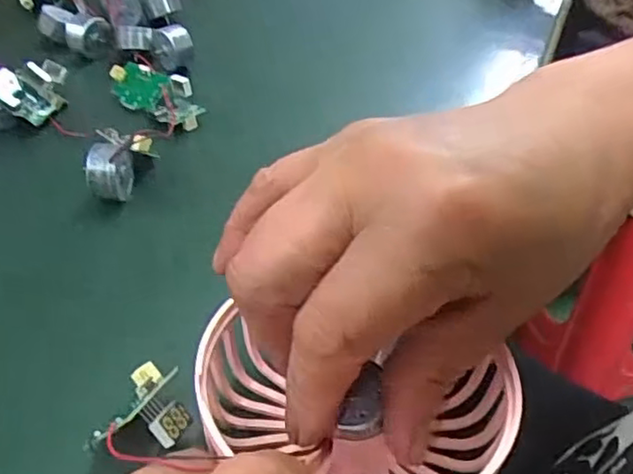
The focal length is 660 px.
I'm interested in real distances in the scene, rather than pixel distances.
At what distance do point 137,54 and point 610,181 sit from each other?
27.8cm

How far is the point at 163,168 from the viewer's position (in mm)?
309

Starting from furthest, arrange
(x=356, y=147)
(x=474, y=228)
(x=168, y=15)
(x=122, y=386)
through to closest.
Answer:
(x=168, y=15)
(x=122, y=386)
(x=356, y=147)
(x=474, y=228)

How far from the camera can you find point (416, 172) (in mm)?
164

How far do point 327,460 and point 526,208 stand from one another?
0.094m

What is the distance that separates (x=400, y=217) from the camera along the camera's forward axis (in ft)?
0.525

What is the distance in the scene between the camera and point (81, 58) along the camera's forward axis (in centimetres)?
37.5

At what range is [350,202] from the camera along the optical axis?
0.169 m

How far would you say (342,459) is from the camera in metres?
0.197

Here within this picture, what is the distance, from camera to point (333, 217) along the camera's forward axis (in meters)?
0.167

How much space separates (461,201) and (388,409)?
64 millimetres

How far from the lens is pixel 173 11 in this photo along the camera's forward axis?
16.56 inches

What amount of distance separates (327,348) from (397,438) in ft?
0.133

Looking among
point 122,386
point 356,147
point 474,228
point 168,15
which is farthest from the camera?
point 168,15

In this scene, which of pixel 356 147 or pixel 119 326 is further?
pixel 119 326

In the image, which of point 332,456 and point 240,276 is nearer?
point 240,276

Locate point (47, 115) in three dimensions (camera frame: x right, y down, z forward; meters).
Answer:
(-0.132, -0.060, 0.324)

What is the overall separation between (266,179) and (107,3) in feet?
0.861

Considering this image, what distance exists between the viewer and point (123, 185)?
11.12 inches

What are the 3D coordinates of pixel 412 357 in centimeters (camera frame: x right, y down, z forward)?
(2.6, 3.3, 18.0)

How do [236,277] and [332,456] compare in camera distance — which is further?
[332,456]

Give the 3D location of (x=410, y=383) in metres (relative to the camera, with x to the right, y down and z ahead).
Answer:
(0.026, 0.040, 0.181)

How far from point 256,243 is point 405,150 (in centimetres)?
4.5
